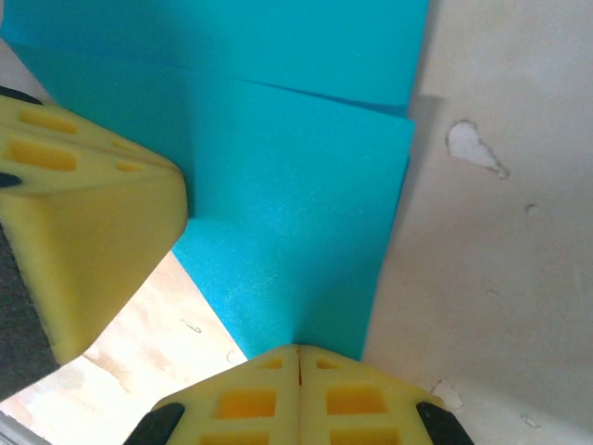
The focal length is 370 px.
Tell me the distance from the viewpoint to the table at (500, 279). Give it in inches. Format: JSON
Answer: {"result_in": 2.6}
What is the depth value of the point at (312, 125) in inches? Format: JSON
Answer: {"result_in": 2.7}
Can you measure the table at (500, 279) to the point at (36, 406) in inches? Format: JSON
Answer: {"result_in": 8.2}
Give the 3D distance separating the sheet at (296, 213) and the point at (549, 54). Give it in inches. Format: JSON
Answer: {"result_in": 1.9}
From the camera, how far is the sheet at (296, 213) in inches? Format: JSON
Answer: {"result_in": 3.0}
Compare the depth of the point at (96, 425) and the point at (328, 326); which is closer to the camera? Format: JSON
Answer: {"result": "point at (328, 326)"}
